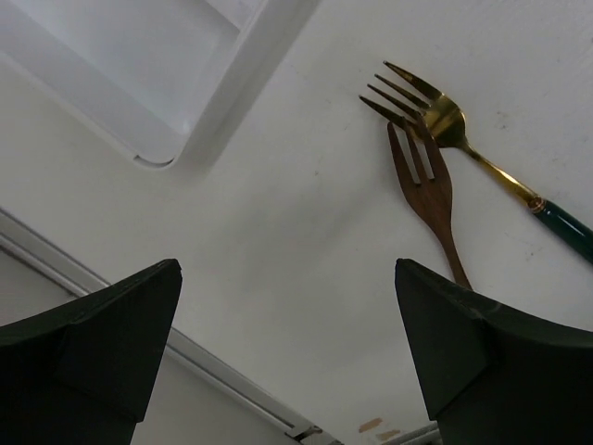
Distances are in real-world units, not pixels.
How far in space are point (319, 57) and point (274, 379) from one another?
0.848 feet

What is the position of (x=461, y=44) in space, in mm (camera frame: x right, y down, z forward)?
(72, -81, 159)

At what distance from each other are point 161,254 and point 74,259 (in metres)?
0.090

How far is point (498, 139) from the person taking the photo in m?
0.175

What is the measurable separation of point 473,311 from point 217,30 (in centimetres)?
16.9

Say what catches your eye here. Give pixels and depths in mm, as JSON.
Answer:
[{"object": "copper fork", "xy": [428, 190], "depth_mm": 192}, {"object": "gold fork", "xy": [443, 116], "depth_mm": 174}, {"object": "tray", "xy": [222, 102], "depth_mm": 193}]

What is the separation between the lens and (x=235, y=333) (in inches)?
11.64

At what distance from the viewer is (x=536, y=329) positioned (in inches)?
2.90

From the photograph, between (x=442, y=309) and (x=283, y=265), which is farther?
(x=283, y=265)

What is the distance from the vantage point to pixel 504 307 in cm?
9.2

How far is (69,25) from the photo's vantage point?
0.193 metres

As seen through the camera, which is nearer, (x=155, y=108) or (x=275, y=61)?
(x=275, y=61)

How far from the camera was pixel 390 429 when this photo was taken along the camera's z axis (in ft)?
1.030

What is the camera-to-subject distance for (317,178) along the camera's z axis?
0.209m

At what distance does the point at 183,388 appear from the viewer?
1.378 feet

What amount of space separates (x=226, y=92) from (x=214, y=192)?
6.6 cm

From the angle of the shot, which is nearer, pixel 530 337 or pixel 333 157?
pixel 530 337

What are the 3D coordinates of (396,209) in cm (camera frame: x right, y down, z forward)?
(5.5, -1.0, 20.7)
